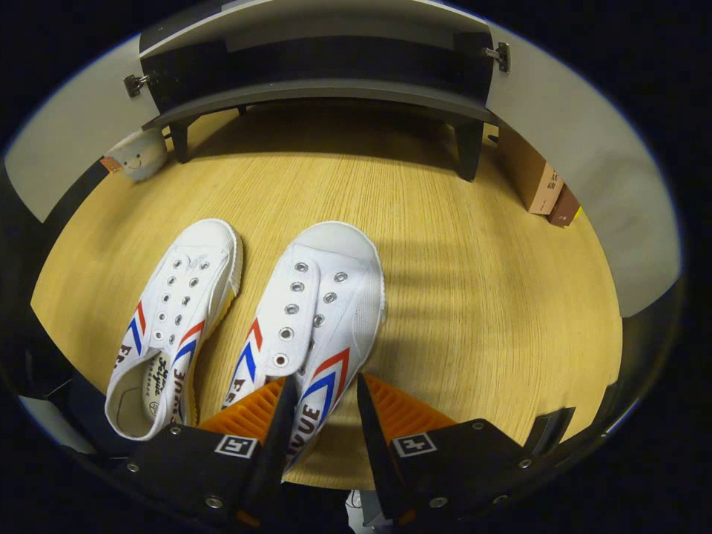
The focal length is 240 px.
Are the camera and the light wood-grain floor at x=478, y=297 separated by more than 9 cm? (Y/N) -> Y
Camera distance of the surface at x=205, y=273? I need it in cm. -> 15.4 cm
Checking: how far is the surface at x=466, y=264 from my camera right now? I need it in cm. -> 20.9 cm
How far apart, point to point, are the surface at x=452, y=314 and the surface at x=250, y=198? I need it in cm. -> 24.5 cm
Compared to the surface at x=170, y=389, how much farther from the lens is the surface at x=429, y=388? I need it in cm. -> 5.6 cm
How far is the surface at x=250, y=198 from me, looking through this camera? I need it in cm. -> 23.9 cm
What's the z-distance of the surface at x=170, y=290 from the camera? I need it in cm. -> 14.3 cm
